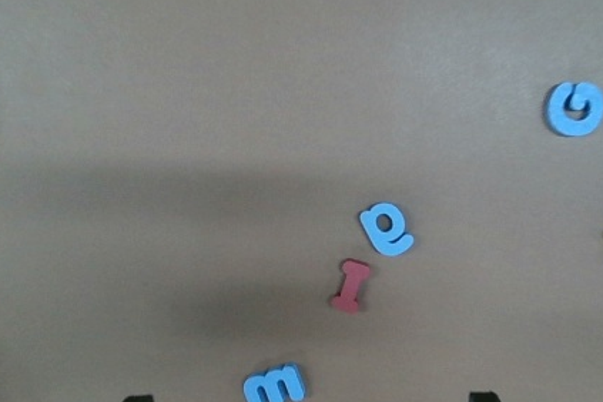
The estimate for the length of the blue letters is 0.034 meters.
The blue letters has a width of 0.024 meters.
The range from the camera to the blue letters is 0.335 meters.
